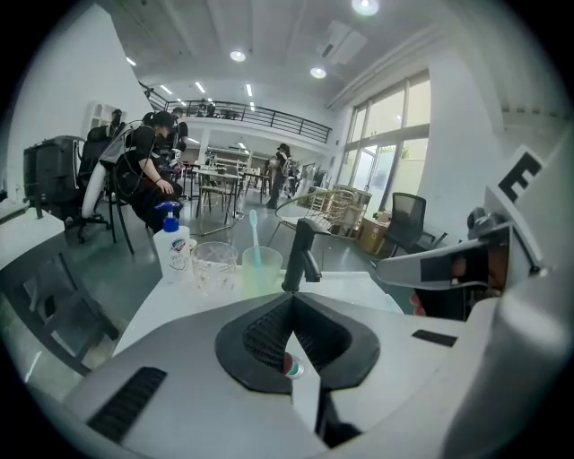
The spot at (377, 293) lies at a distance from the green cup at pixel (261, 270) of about 1ft.
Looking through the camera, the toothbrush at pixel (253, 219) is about 1ft away.
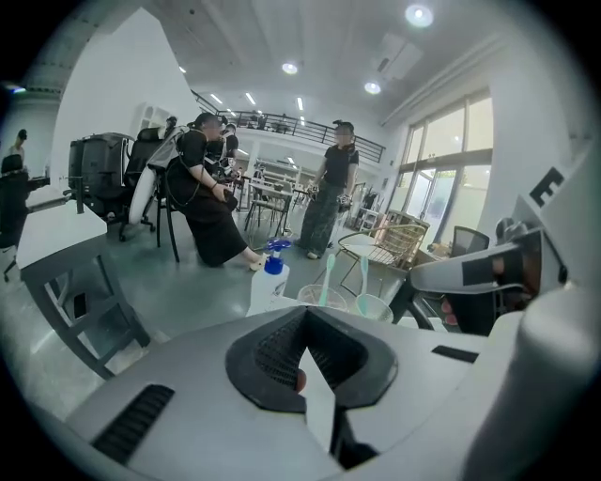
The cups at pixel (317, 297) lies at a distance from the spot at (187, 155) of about 4ft.
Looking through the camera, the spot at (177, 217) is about 5ft away.
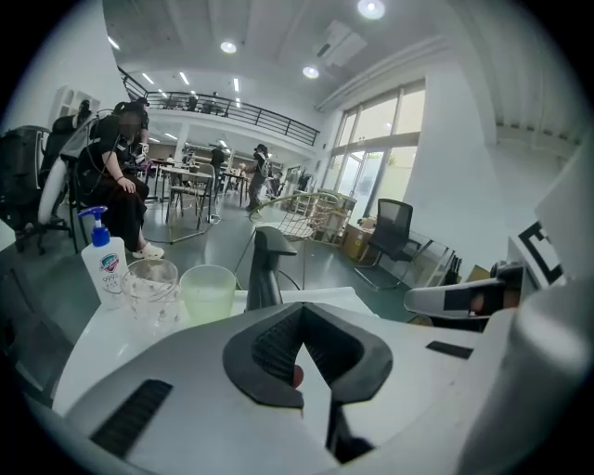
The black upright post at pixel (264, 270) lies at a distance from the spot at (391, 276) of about 7ft.
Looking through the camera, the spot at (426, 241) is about 5ft away.
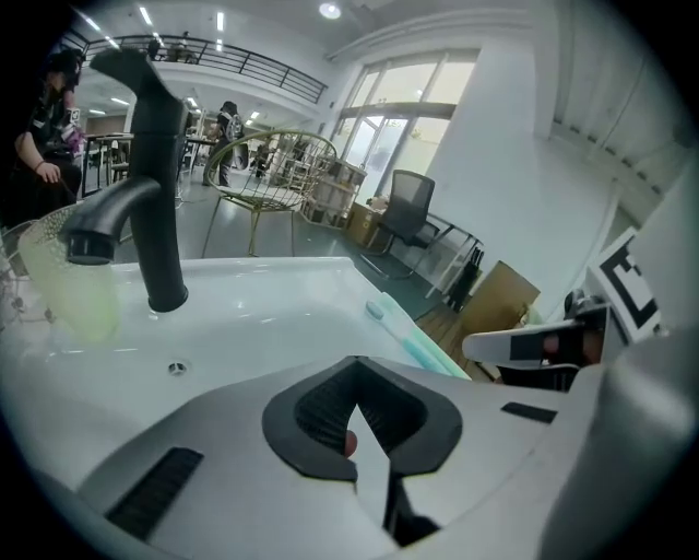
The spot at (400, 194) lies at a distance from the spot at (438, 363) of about 5ft.
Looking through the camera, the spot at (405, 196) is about 5ft away.
